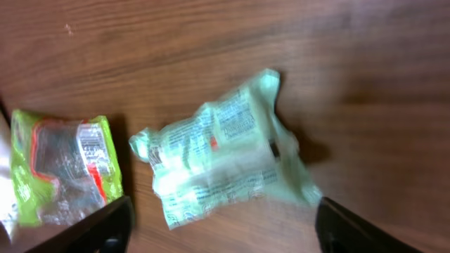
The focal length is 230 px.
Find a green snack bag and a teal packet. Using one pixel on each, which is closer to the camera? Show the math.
Green snack bag: pixel (66, 176), depth: about 22.4 cm
Teal packet: pixel (221, 155), depth: about 14.4 cm
Comparison: 14.4 < 22.4
Answer: teal packet
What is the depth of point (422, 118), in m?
0.118
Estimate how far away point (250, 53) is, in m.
0.146
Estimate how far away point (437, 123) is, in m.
0.116
